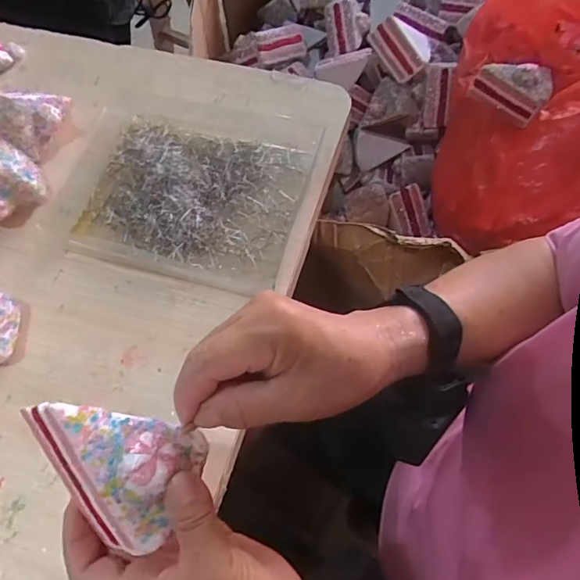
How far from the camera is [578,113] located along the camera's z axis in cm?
62.3

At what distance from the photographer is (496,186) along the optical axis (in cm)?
65.4

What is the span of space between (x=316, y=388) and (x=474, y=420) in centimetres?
14.2

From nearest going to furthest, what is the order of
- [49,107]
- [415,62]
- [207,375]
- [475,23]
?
[207,375]
[49,107]
[475,23]
[415,62]

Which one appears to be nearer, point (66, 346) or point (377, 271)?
point (66, 346)

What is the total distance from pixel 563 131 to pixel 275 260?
1.424 feet

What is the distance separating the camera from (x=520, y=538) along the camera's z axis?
0.872 feet

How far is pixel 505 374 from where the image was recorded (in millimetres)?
315

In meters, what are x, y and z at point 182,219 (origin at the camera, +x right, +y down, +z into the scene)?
(-0.096, -0.063, 0.441)

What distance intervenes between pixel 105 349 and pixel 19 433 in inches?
3.40

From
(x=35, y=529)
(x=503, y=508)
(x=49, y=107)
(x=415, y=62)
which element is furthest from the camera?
(x=415, y=62)

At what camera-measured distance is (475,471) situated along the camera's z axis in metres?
0.31

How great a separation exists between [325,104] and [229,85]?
11.0 centimetres

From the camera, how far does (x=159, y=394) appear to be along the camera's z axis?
1.279 ft

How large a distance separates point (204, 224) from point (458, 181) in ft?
1.49

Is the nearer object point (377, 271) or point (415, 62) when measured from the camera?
point (377, 271)

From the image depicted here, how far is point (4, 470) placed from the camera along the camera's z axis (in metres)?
0.37

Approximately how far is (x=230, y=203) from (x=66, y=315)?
0.17 meters

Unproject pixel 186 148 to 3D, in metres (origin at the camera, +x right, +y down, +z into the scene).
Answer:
(-0.103, -0.141, 0.490)

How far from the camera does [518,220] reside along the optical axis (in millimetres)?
653

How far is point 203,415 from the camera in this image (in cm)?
24.1

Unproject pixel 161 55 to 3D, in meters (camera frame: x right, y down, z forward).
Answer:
(-0.148, -0.270, 0.569)

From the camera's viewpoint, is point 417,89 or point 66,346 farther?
point 417,89
